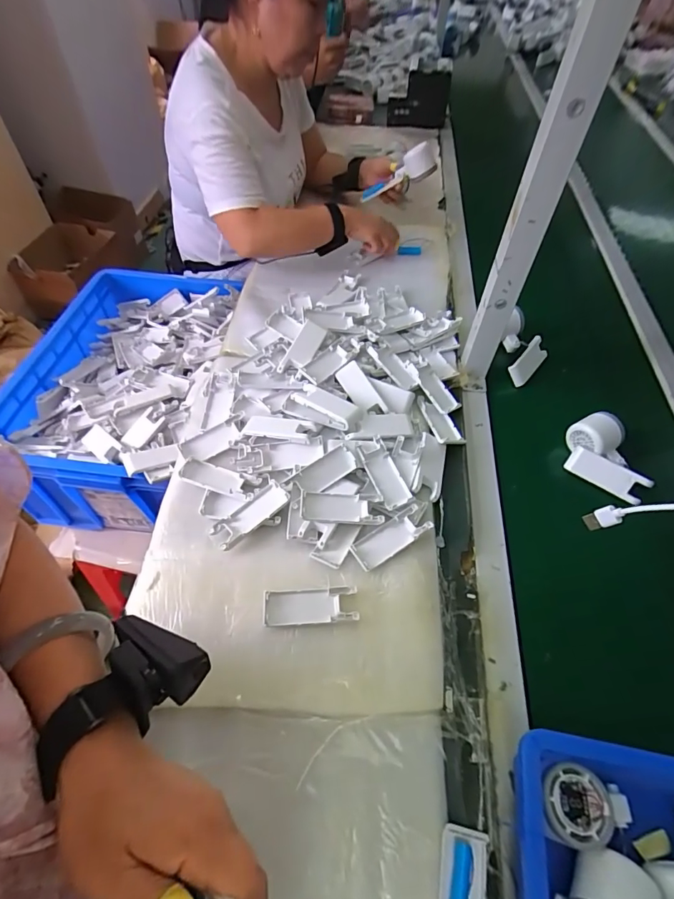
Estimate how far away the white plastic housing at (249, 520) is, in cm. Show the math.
Endpoints: (219, 544), (288, 492)
Physical size ≈ 11.0 cm
Apparent size = √((288 - 219)² + (544 - 492)²) = 86 px
Focal length ≈ 430 px
Distance = focal length · physical size / apparent size = 430 · 11.0 / 86 = 55.0 cm
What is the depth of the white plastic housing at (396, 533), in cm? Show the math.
Endpoints: (353, 556), (425, 508)
Physical size ≈ 10.9 cm
Apparent size = √((425 - 353)² + (556 - 508)²) = 87 px
Distance = focal length · physical size / apparent size = 430 · 10.9 / 87 = 53.9 cm
